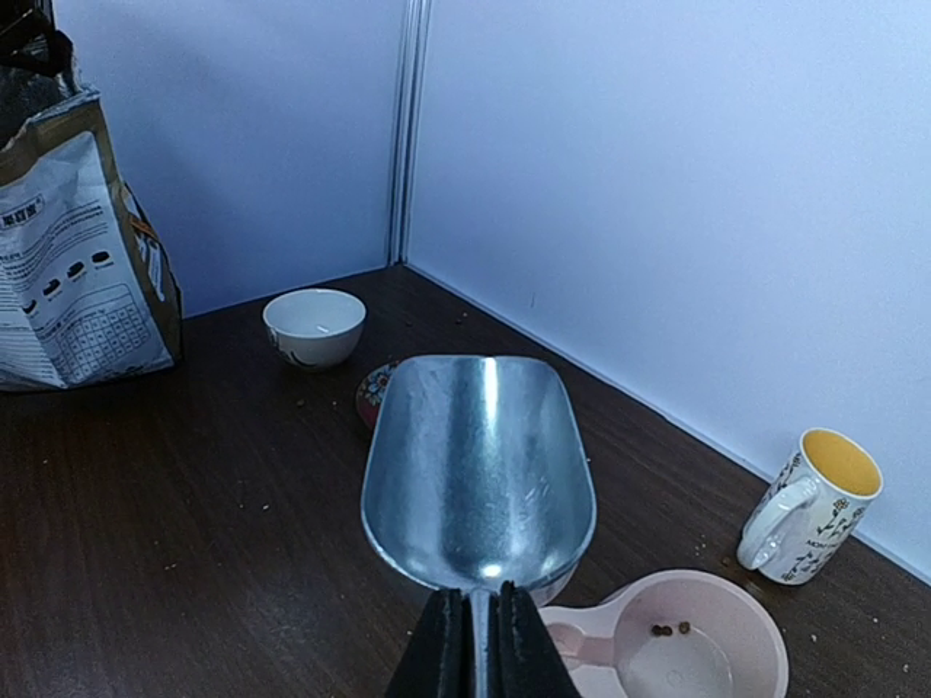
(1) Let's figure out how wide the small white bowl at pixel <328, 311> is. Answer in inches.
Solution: 4.0 in
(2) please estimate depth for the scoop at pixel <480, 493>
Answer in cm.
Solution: 13.5 cm
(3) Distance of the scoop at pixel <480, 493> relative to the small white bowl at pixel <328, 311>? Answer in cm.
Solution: 48.2 cm
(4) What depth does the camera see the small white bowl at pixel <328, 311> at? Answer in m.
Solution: 0.577 m
